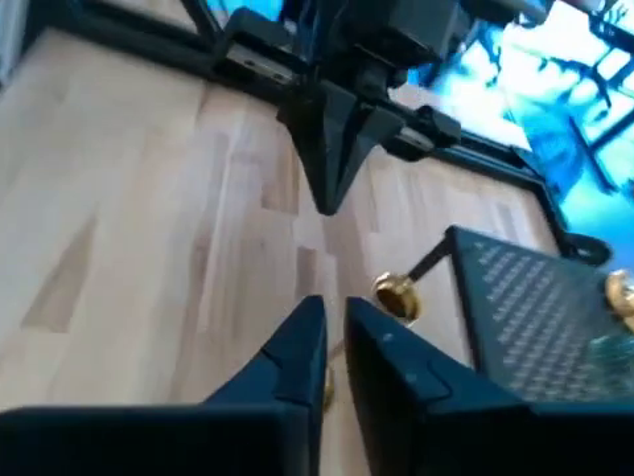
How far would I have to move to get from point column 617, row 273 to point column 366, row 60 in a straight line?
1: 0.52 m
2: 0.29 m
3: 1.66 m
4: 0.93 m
2

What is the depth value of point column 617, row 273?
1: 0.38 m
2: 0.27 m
1

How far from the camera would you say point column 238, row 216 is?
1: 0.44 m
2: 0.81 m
1

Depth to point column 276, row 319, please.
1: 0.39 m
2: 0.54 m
1

